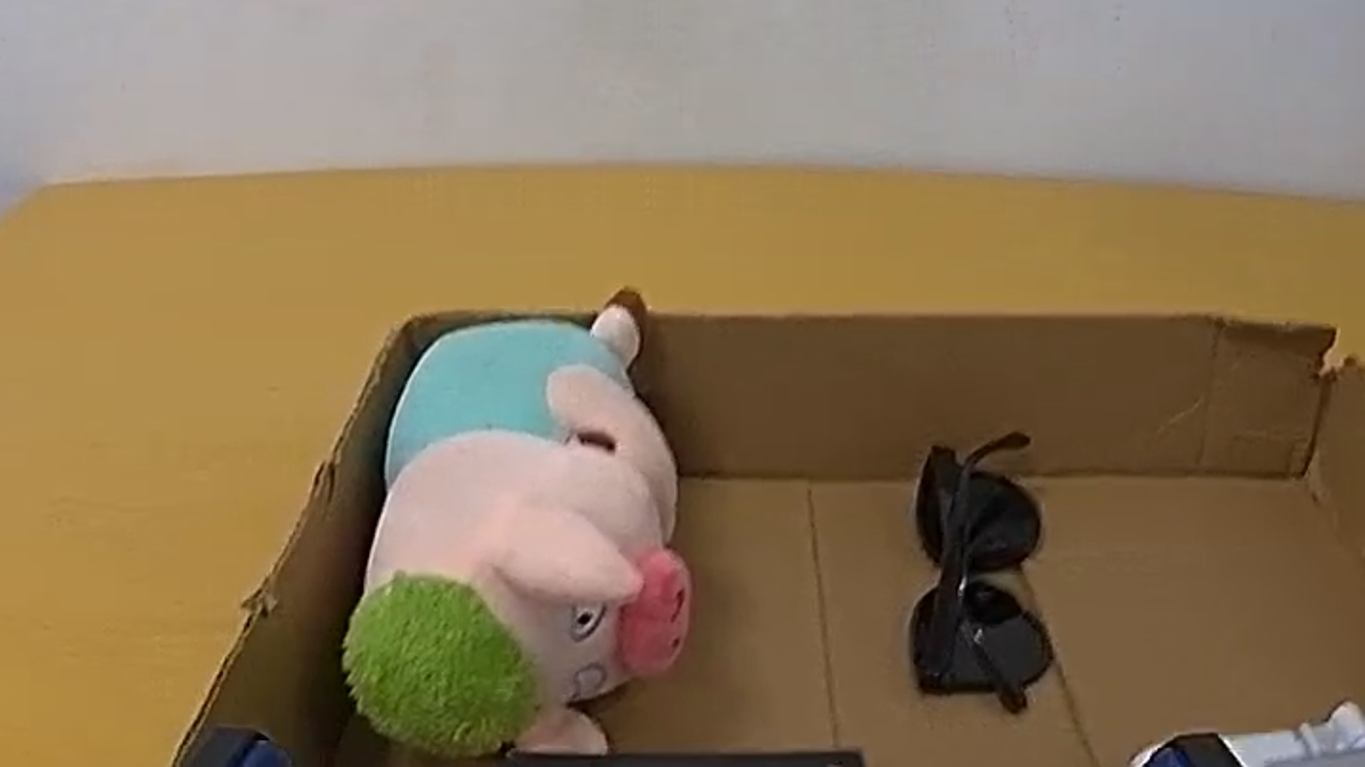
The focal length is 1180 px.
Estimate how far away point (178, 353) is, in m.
0.685
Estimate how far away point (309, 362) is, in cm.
67.6
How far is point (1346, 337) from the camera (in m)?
0.782
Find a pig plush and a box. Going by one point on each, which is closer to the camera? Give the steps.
Pig plush: pixel (524, 577), depth ≈ 34.1 cm
Box: pixel (1265, 543), depth ≈ 51.5 cm
Depths: 34.1 < 51.5
Closer: pig plush
